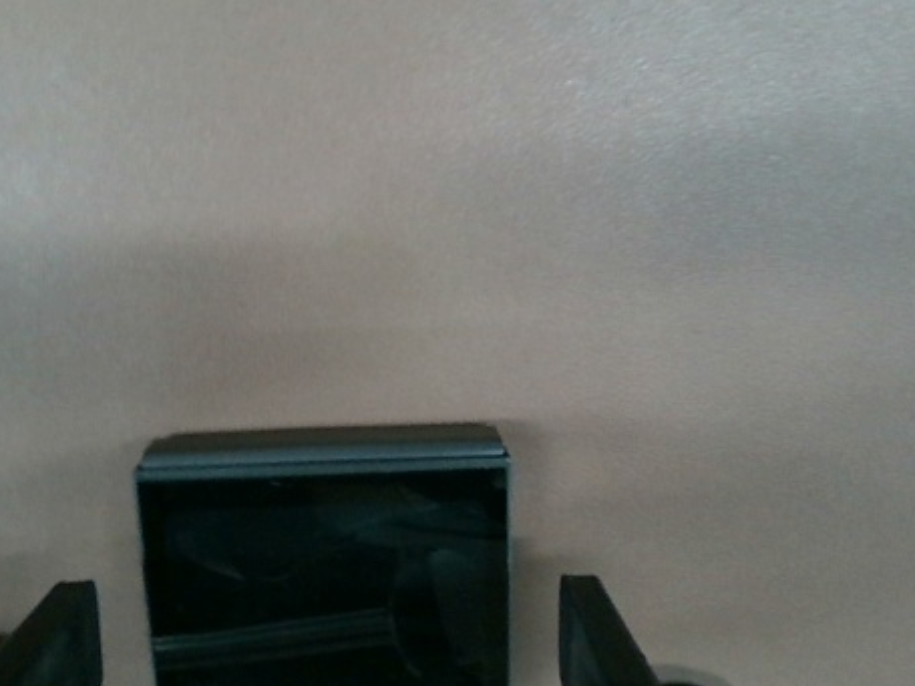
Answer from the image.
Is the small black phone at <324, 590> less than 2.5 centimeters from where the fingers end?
yes

